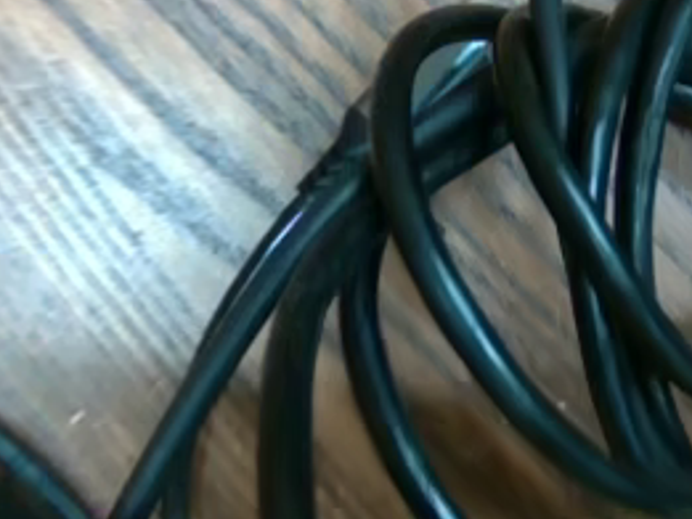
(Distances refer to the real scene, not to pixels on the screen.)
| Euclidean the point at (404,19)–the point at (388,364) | 5.6 centimetres. |
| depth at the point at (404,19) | 14.3 centimetres. |
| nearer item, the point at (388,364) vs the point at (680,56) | The point at (680,56). |
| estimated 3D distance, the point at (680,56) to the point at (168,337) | 9.2 centimetres. |
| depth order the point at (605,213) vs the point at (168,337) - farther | The point at (168,337). |
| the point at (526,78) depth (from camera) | 11.1 centimetres. |
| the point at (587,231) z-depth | 10.5 centimetres. |
